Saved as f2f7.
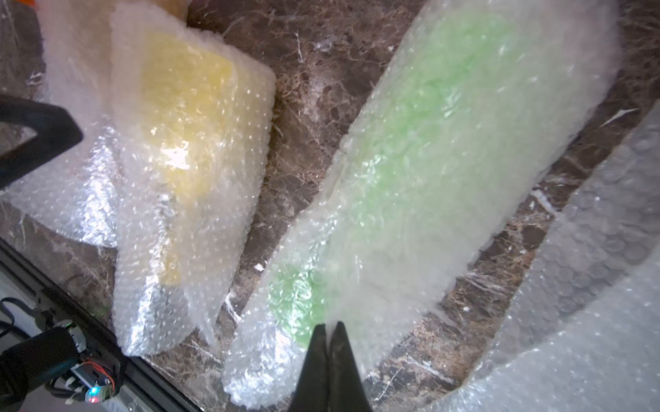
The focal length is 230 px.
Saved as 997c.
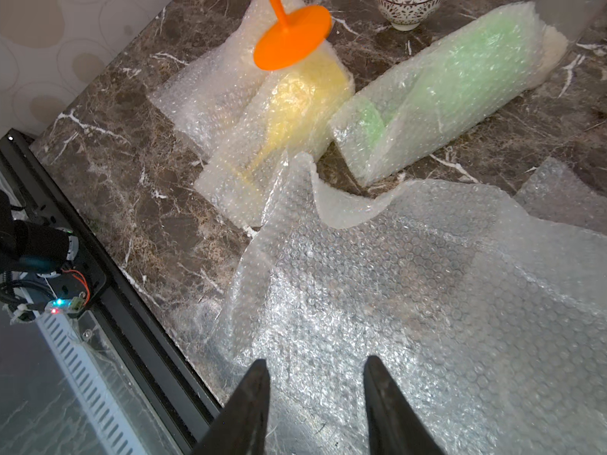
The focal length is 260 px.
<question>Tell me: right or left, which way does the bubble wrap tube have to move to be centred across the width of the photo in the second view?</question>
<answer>Left</answer>
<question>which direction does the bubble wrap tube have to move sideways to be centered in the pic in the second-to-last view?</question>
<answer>Right</answer>
